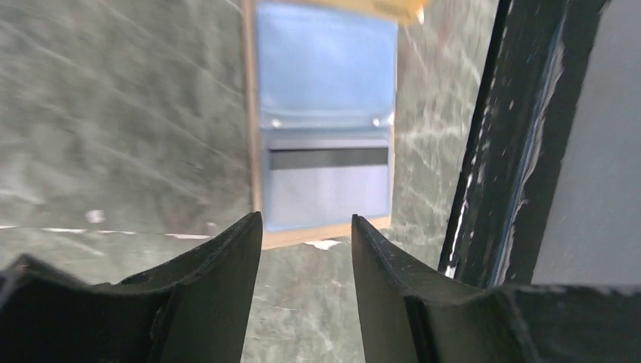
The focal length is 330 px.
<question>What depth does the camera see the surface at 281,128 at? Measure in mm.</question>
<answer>The depth is 202 mm.</answer>
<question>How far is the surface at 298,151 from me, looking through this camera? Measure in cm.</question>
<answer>I'd say 20.7 cm.</answer>
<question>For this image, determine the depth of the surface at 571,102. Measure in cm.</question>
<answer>The camera is 30.8 cm from the surface at 571,102.</answer>
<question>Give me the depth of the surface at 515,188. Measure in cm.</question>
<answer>Estimated at 30.0 cm.</answer>
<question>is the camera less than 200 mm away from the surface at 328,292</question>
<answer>no</answer>
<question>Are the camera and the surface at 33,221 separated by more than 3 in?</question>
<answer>yes</answer>
